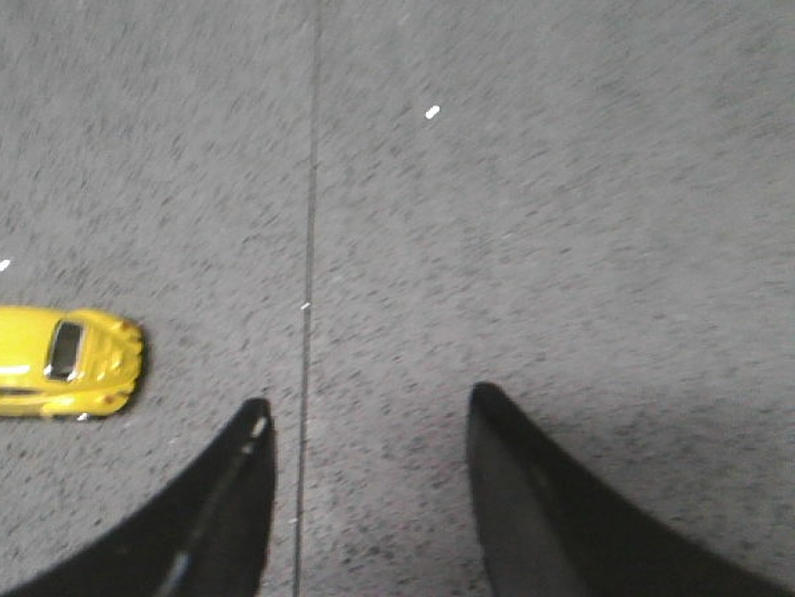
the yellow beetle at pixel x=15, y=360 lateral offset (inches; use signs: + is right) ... -6
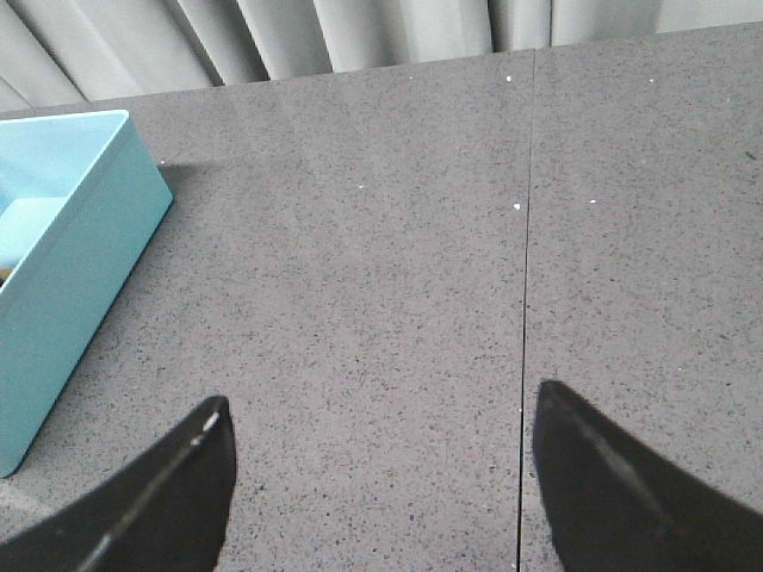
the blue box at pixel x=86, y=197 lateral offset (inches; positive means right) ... -10
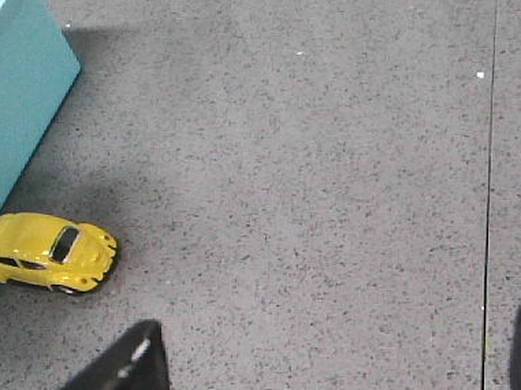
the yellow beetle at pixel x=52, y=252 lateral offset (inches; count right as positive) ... -7
